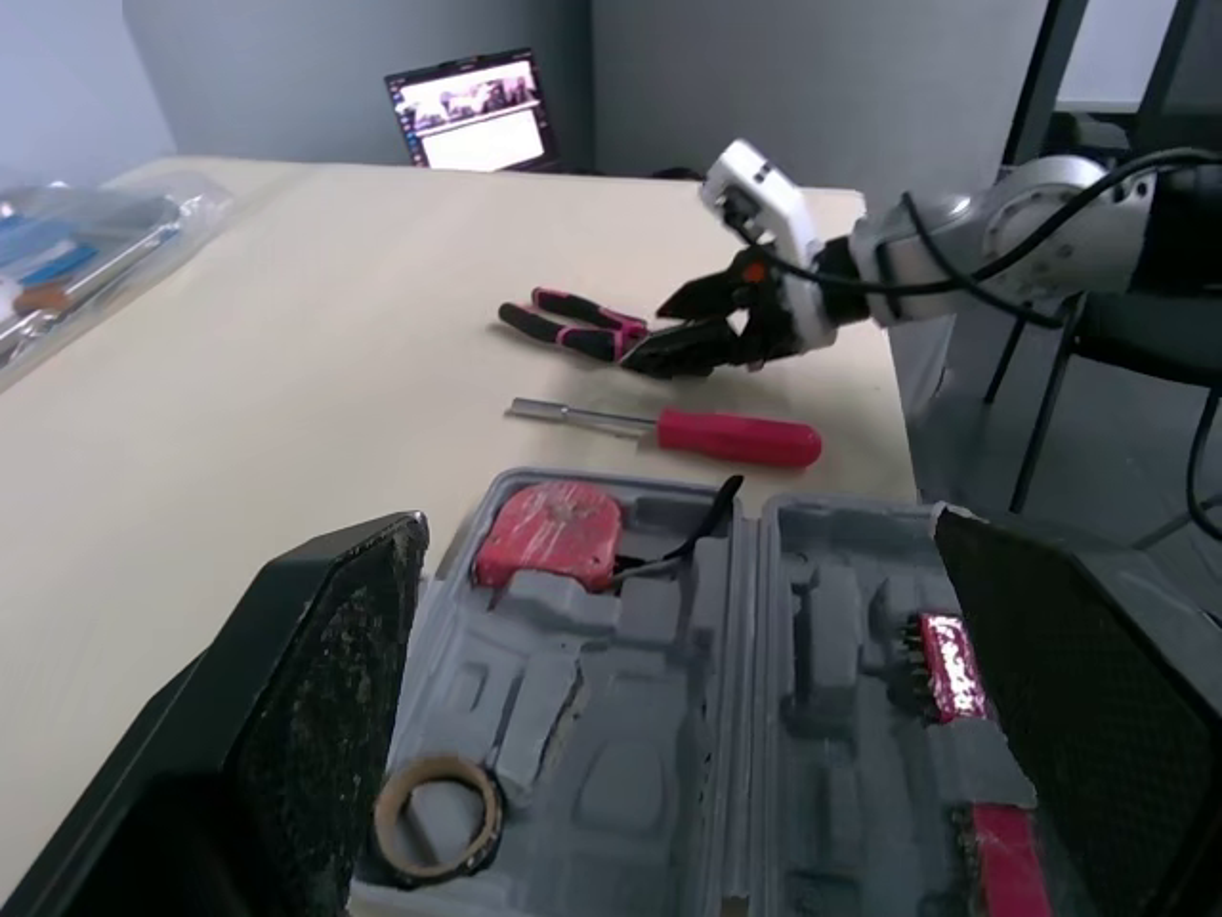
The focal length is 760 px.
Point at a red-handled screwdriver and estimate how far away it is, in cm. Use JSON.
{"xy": [732, 438], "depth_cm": 38.8}
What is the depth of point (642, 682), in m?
0.275
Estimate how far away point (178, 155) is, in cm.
86.3
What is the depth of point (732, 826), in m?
0.227
